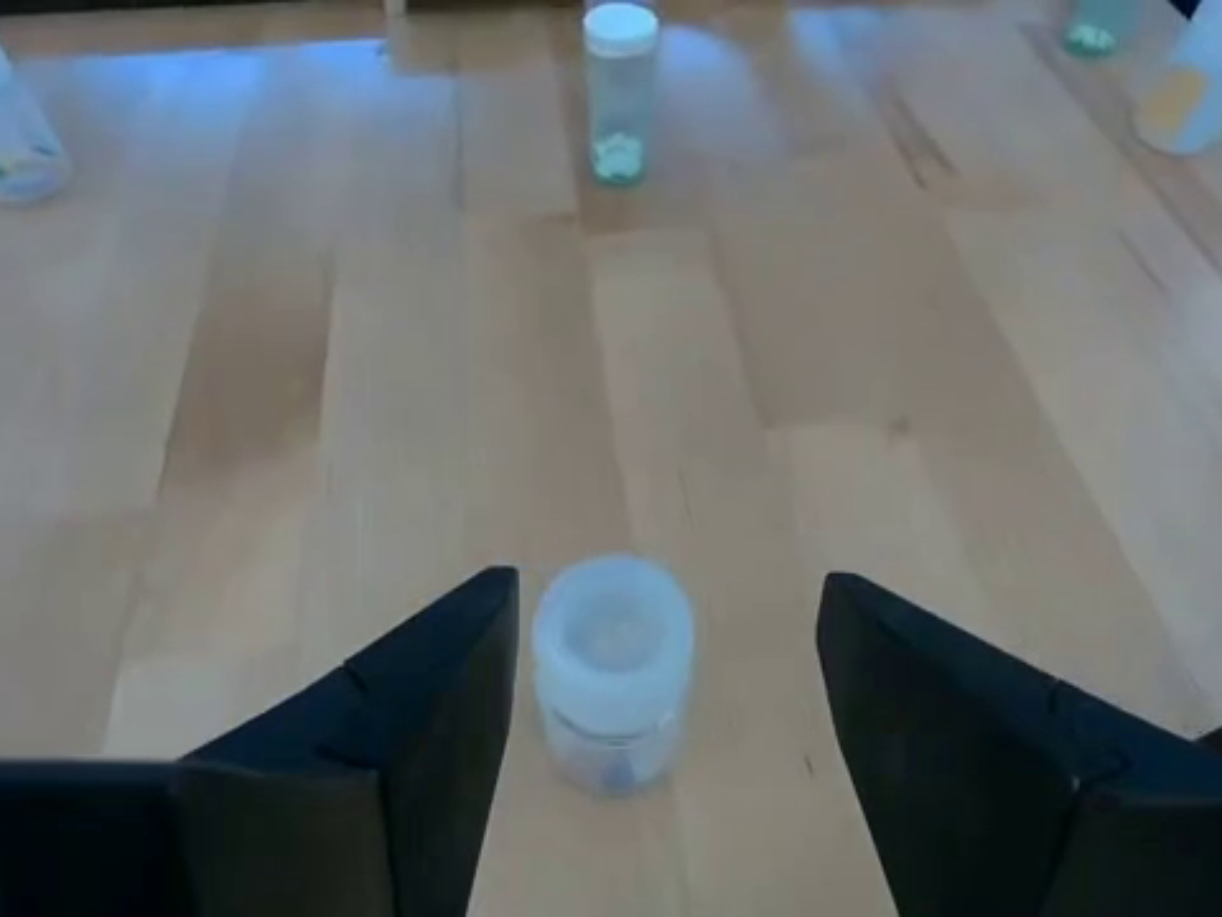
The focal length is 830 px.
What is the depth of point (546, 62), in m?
0.393
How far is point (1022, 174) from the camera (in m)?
0.344
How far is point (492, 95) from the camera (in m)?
0.377
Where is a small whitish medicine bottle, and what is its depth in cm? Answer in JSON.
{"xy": [617, 610], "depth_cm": 16.5}
